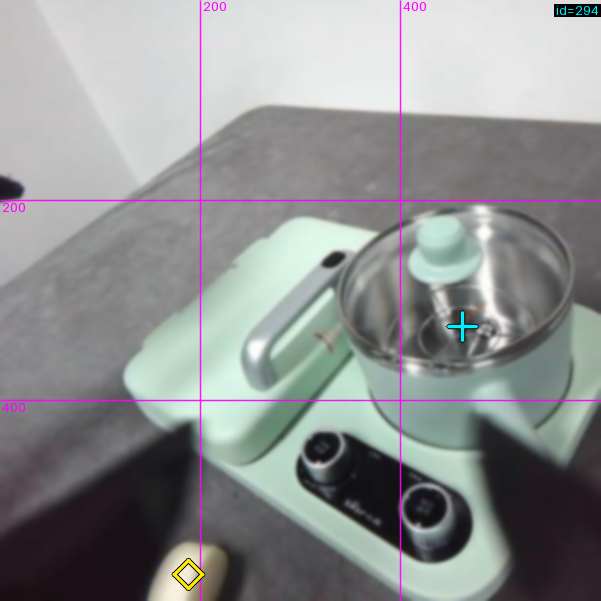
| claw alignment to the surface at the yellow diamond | left 10.1 cm, down 24.9 cm |
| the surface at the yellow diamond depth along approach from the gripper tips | 19.4 cm |
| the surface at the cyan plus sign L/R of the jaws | right |
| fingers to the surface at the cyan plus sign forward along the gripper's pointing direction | 25.5 cm |
